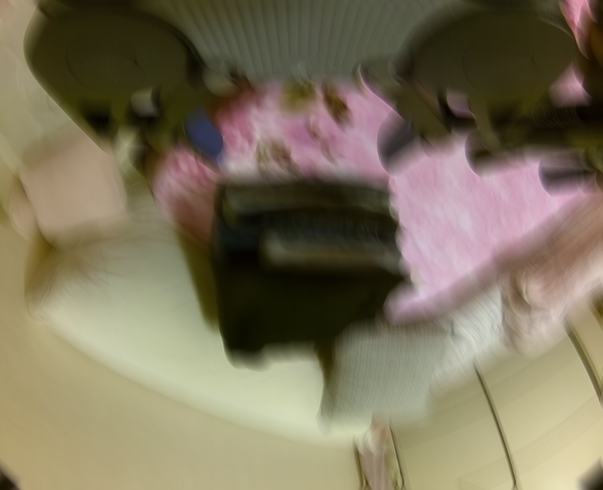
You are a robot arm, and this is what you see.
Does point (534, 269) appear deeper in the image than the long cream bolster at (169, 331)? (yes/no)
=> Yes
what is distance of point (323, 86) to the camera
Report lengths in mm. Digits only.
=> 436
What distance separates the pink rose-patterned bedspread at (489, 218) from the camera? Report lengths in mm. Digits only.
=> 676
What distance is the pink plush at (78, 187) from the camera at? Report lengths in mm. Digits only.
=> 375
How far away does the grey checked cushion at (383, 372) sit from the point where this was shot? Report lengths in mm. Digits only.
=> 762
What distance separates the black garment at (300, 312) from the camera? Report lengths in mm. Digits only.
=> 411
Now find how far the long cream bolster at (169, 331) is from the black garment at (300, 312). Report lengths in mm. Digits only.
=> 251
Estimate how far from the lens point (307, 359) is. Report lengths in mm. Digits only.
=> 775
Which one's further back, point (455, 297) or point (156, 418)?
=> point (455, 297)
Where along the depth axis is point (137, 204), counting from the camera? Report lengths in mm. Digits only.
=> 497
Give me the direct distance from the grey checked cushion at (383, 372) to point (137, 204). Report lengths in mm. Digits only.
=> 801
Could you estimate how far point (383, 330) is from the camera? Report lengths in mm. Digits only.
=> 809
